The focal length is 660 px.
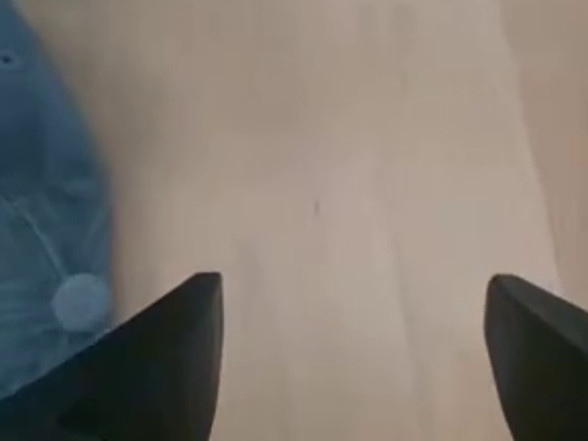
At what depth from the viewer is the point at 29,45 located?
0.623 feet

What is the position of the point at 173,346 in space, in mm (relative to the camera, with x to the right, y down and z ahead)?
(-14, 15, 80)

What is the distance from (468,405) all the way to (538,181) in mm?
71

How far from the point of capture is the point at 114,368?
7.3cm

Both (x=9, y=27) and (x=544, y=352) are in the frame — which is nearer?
(x=544, y=352)

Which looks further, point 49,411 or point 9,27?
point 9,27

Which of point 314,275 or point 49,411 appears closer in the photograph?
point 49,411

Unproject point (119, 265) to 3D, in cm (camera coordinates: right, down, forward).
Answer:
(-5.3, 1.3, 20.1)

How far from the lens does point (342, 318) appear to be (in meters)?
0.195

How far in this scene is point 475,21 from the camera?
0.715 ft

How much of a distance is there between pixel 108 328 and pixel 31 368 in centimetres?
2.4

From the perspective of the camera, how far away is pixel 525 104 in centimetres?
21.0

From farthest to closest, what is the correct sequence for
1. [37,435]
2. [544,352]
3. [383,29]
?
[383,29] → [544,352] → [37,435]

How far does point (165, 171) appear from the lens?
0.208m

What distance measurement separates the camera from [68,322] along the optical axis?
19.0 centimetres

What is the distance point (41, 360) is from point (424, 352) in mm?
110

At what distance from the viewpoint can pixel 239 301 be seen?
0.197 m

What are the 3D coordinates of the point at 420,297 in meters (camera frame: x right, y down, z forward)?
(0.037, 0.023, 0.196)

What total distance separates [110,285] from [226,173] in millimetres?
49

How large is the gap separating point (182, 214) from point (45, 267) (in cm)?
4.3

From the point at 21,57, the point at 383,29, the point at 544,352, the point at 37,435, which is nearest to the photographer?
the point at 37,435

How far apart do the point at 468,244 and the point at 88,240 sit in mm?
114

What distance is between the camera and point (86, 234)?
19.9 cm
